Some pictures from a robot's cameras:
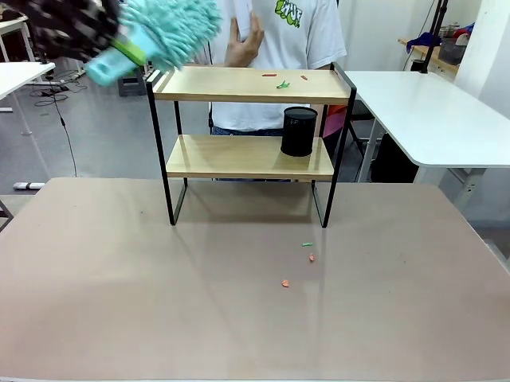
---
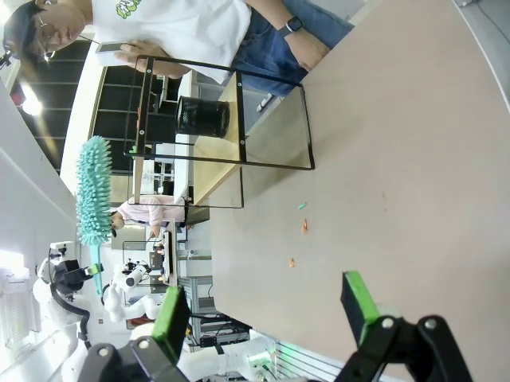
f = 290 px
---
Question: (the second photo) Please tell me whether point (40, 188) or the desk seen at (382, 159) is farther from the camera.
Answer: Point (40, 188) is further.

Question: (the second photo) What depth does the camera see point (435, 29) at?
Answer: Point (435, 29) sits about 12 inches away.

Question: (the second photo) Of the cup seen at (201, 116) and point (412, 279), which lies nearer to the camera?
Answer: Point (412, 279) is nearer the lens.

